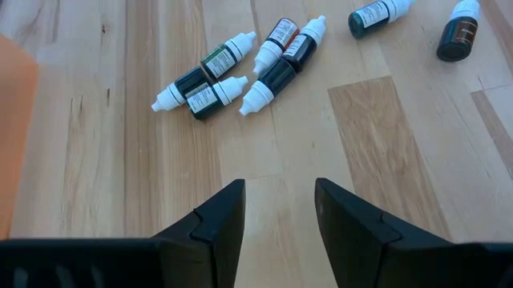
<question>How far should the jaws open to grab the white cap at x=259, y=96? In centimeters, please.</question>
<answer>Something like 1.4 cm.</answer>
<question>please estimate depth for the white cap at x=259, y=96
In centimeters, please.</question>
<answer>Estimated at 18.4 cm.</answer>
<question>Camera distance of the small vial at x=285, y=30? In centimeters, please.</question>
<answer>Estimated at 19.3 cm.</answer>
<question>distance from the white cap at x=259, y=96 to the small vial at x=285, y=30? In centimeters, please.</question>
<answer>Close to 5.5 cm.</answer>
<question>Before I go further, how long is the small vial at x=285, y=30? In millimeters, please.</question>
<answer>Estimated 49 mm.</answer>
